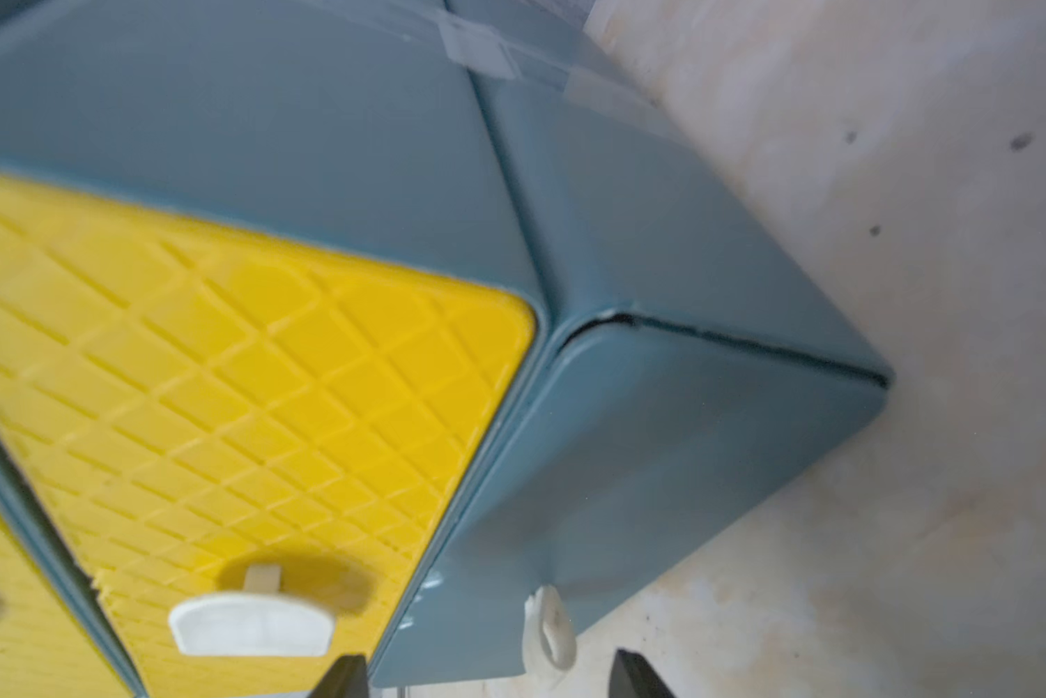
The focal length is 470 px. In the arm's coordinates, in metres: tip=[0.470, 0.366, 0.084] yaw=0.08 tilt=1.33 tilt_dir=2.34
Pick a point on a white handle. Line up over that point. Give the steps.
White handle: at (548, 630)
Going straight down, the gripper lands at: (745, 654)
Error right in the image ≈ -0.021 m
Error up in the image ≈ 0.005 m
Image right, in the arm's axes = (cos(yaw), sin(yaw)) = (cos(0.08), sin(0.08)) = (0.997, 0.080)
Image up, in the arm's axes = (-sin(yaw), cos(yaw)) = (-0.080, 0.997)
Move = error right × image right + error up × image up = -0.021 × (0.997, 0.080) + 0.005 × (-0.080, 0.997) = (-0.021, 0.003) m
Target = tip + move = (0.470, 0.366) + (-0.021, 0.003) = (0.449, 0.369) m
Length of the move = √((-0.021)² + 0.003²) = 0.021 m
Lined up to begin with (within 0.02 m)? 0.021 ≥ 0.02, so no
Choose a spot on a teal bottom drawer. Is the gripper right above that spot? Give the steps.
Teal bottom drawer: at (665, 474)
Going straight down, the gripper lands at: (745, 654)
Error right in the image ≈ 0.022 m (as if seen from straight overhead; perspective puts the point's pixel left of the landing spot)
Error up in the image ≈ 0.034 m
Image right, in the arm's axes = (cos(yaw), sin(yaw)) = (cos(0.08), sin(0.08)) = (0.997, 0.080)
Image up, in the arm's axes = (-sin(yaw), cos(yaw)) = (-0.080, 0.997)
Move = error right × image right + error up × image up = 0.022 × (0.997, 0.080) + 0.034 × (-0.080, 0.997) = (0.019, 0.036) m
Target = tip + move = (0.470, 0.366) + (0.019, 0.036) = (0.489, 0.402) m
Length of the move = √(0.019² + 0.036²) = 0.041 m
Lined up (within 0.02 m)? 0.041 ≥ 0.02, so no
